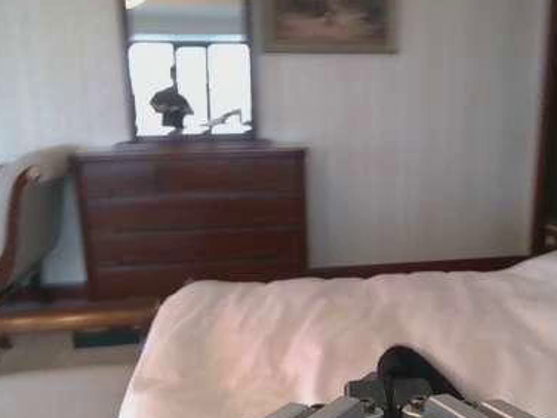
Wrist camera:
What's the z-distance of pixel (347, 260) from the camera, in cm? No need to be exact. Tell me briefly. The distance from the camera to pixel (347, 260) is 371 cm.
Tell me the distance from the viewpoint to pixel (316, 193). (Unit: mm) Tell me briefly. The distance from the camera to pixel (316, 193) is 3616 mm.
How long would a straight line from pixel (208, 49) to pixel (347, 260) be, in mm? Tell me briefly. The estimated distance from pixel (347, 260) to pixel (208, 49) is 1495 mm.
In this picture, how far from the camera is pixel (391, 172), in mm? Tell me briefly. Looking through the camera, pixel (391, 172) is about 3636 mm away.
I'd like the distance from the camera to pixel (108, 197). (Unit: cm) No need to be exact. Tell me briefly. The camera sees pixel (108, 197) at a depth of 302 cm.
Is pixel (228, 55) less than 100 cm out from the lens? Nope
